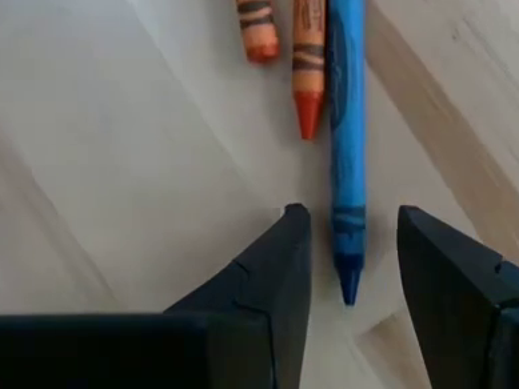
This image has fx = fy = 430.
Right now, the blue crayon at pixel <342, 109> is three centimetres from the gripper tips.
